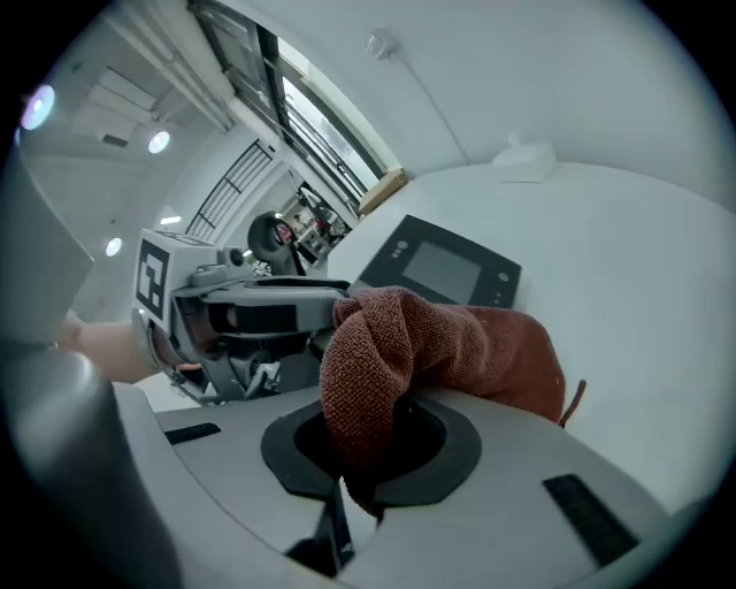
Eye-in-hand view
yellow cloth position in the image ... No yellow cloth in this image.
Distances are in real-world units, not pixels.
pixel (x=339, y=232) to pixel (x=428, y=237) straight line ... 369.8 cm.
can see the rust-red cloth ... Yes.
